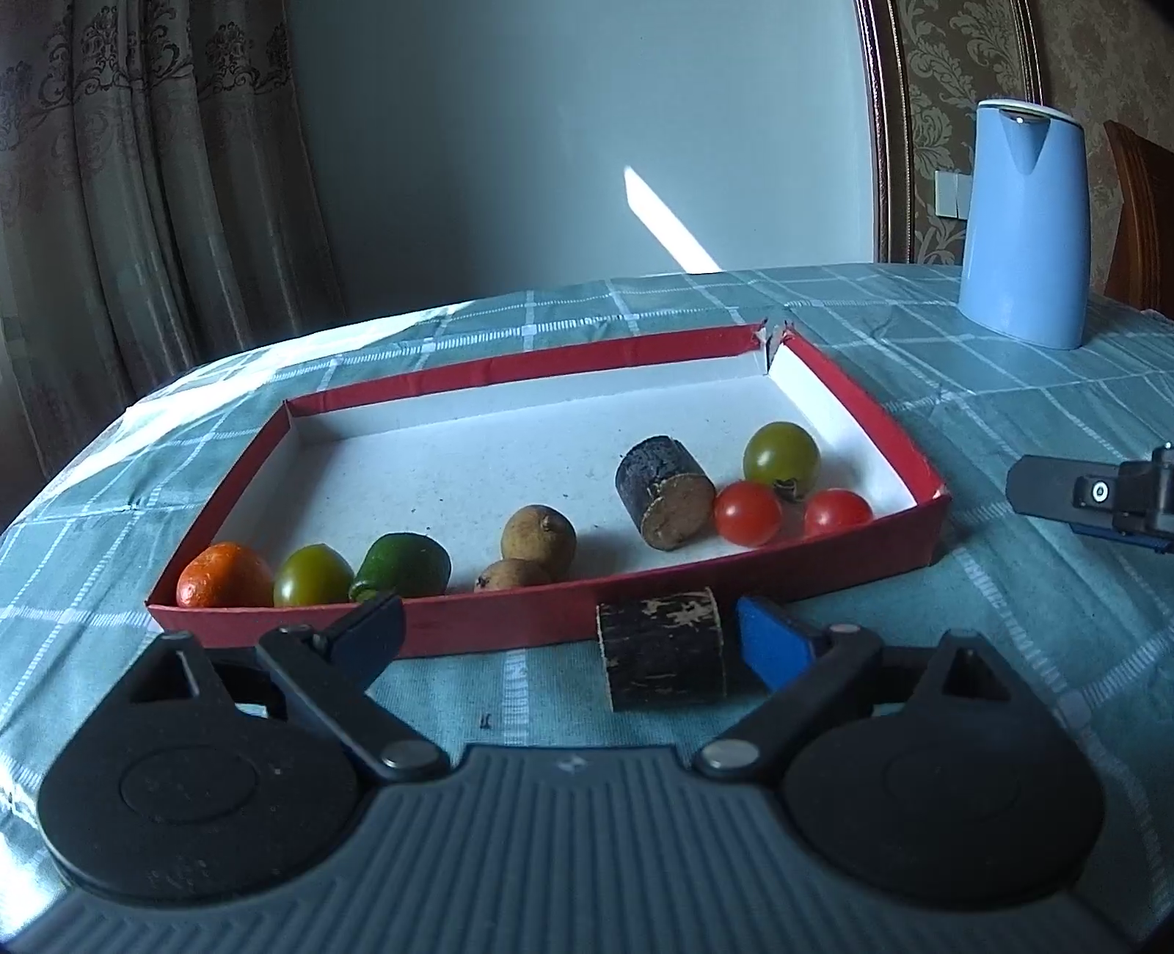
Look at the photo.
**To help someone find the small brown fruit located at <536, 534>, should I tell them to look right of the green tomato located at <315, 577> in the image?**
Yes.

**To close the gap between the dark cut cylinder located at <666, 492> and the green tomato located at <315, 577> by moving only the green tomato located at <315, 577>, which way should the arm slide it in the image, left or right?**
Right.

